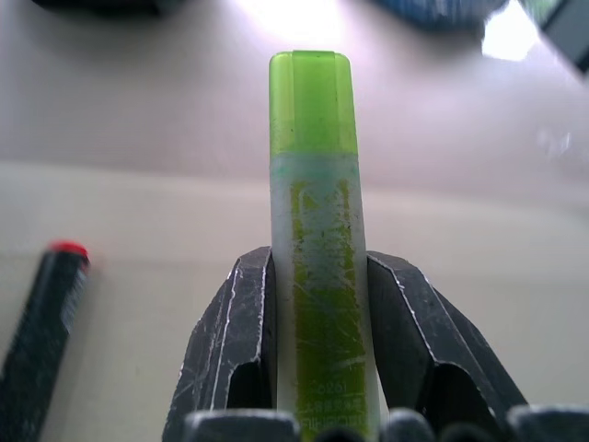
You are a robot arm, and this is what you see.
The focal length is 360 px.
Which of these two is further from the camera: the highlighter at (315, 211), the spot at pixel (455, 339)?
Answer: The highlighter at (315, 211) is more distant.
Range to the spot at pixel (317, 122) (inches)?
Answer: It's 3.6 inches away.
Need depth of the spot at pixel (336, 231) from the camera. Measure in inches.
Answer: 3.3 inches, roughly.
How much distance separates the camera from the spot at pixel (381, 277) (inches)?
Answer: I'd estimate 3.1 inches.
